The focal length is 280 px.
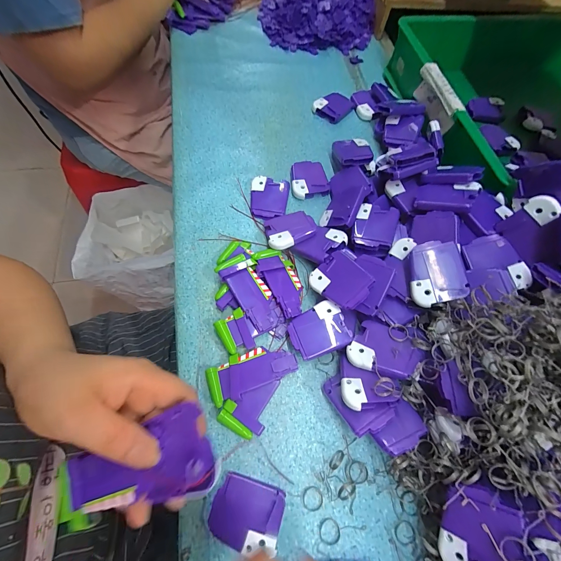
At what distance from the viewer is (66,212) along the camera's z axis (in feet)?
4.41

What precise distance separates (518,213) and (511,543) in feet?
0.91

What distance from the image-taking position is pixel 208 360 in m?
0.29

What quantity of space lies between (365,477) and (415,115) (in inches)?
18.14

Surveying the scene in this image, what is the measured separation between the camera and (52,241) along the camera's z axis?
1.35 meters

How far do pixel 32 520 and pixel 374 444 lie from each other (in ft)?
0.95

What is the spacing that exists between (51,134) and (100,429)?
0.88 meters

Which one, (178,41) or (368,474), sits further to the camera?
(178,41)

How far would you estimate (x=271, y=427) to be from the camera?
27.3cm

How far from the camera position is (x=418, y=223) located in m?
0.31

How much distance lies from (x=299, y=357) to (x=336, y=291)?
82mm

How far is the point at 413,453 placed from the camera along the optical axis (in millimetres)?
244

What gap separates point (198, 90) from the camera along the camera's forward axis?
462 mm

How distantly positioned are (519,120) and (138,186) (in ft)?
2.87

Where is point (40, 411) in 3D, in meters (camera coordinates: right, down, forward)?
(-0.145, 0.079, 0.167)

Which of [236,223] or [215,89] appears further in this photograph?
[215,89]

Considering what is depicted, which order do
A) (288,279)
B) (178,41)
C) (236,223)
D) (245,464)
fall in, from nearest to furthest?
1. (245,464)
2. (288,279)
3. (236,223)
4. (178,41)

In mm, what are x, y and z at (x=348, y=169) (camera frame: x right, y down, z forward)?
(92, -150, 373)

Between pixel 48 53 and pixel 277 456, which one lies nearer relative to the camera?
pixel 277 456

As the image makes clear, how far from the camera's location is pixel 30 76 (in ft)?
1.69

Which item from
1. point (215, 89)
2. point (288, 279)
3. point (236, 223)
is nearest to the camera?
point (288, 279)

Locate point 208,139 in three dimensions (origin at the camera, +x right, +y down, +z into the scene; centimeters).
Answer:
(-10.9, -21.3, 41.6)

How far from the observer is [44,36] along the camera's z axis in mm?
388
